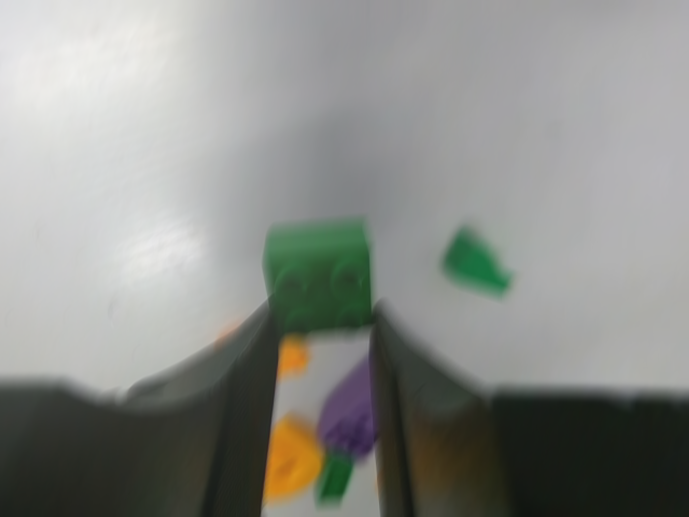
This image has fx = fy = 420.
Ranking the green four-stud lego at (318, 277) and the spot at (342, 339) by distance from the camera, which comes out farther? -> spot at (342, 339)
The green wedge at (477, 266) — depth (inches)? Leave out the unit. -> 7.6
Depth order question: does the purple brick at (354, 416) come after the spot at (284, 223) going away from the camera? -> yes
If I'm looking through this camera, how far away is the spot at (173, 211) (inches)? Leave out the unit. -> 6.5
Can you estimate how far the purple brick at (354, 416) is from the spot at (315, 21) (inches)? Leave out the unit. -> 6.8
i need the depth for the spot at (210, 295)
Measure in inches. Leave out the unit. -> 7.2
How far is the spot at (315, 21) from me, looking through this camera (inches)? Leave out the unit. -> 5.8
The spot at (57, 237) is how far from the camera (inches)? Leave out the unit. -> 6.3
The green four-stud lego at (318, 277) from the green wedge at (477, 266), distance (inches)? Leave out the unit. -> 3.8
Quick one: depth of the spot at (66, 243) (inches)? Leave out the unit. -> 6.3
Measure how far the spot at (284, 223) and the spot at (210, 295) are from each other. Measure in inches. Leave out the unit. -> 1.8
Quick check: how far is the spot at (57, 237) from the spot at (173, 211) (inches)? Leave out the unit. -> 1.7
